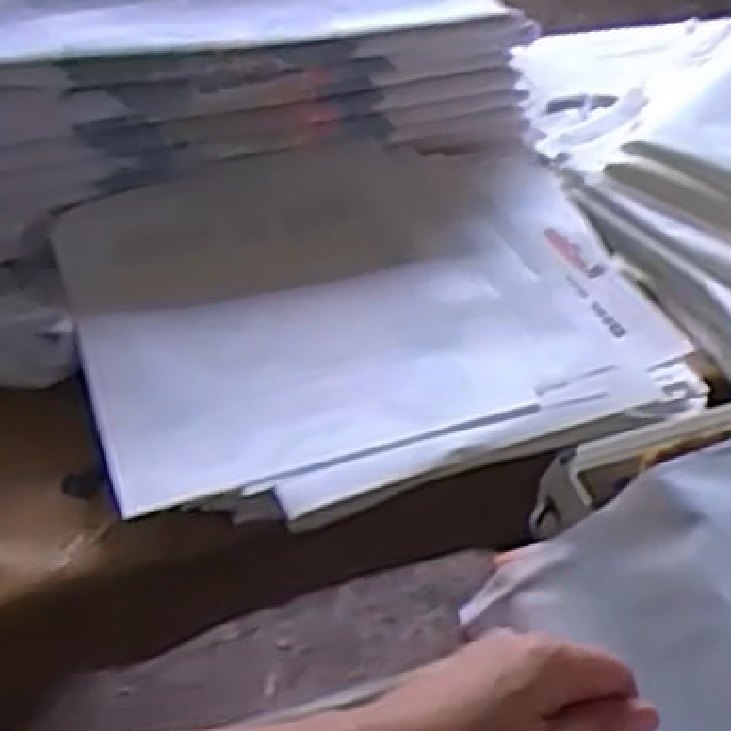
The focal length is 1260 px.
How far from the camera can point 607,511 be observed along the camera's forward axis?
72.8 centimetres

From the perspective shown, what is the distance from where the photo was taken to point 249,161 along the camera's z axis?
1.198 metres

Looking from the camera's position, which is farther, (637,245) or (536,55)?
(536,55)

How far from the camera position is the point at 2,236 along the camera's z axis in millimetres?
1150

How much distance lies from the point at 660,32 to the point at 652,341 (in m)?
0.663

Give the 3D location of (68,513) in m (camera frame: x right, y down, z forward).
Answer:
(-0.214, 0.106, 0.949)

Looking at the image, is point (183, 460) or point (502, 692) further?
point (183, 460)

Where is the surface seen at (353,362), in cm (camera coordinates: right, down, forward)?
(-0.9, -0.3, 102.0)

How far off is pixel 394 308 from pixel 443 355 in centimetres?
6.6

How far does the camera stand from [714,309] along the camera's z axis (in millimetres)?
1093

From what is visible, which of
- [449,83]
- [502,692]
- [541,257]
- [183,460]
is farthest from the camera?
[449,83]

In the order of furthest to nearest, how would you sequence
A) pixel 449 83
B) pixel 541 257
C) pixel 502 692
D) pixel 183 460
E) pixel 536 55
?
pixel 536 55 > pixel 449 83 > pixel 541 257 > pixel 183 460 > pixel 502 692

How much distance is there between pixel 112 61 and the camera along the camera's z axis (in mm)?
1117

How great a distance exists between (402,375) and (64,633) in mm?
313

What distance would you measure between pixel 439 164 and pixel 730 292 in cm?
31.0

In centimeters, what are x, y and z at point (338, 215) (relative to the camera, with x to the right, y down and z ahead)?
(-2.5, -13.9, 116.8)

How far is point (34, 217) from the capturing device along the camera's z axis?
1151 millimetres

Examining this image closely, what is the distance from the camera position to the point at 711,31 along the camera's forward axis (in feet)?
4.775

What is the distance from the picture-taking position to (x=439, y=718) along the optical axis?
0.470 metres

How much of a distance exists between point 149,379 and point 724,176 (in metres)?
0.575

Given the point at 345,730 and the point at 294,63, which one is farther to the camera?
the point at 294,63

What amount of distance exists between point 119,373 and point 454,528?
0.292m

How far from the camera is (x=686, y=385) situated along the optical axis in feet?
3.270
